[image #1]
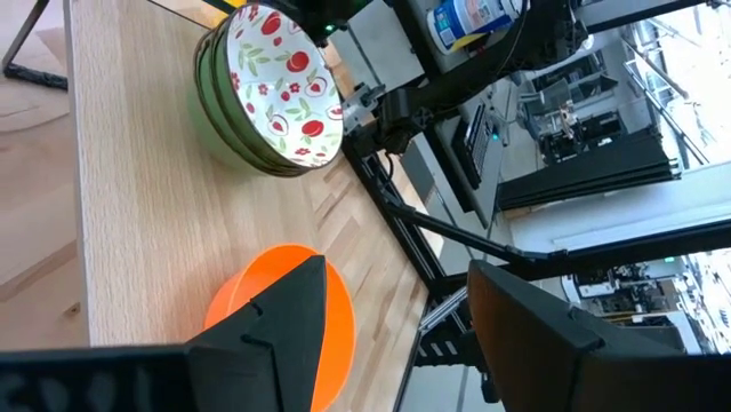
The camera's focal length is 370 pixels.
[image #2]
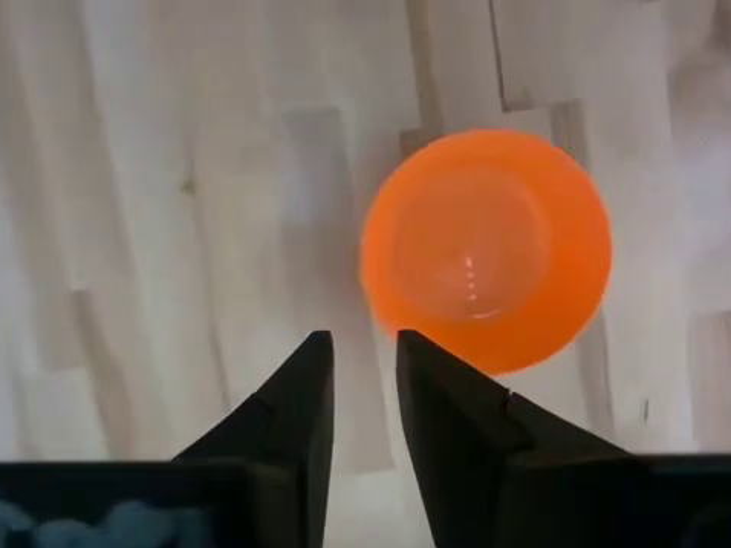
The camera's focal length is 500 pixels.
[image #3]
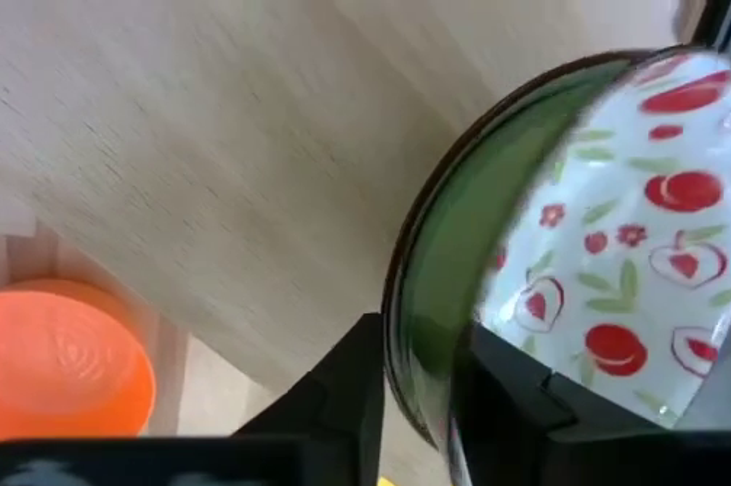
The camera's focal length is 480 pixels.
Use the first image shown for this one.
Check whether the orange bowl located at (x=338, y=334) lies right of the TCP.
No
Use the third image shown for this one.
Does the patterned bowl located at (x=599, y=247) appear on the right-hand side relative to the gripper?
Yes
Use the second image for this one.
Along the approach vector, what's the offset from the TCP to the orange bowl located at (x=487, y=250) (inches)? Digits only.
6.7
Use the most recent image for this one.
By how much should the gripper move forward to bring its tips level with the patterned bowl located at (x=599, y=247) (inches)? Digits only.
1.4
